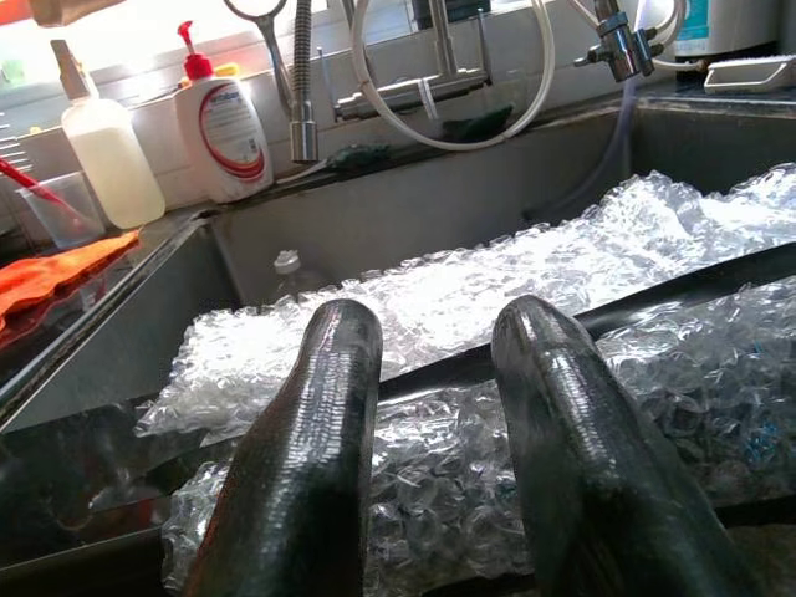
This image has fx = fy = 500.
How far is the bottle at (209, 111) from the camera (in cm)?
54.7
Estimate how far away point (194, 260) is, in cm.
51.0
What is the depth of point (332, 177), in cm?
58.0
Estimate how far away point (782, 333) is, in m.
0.12
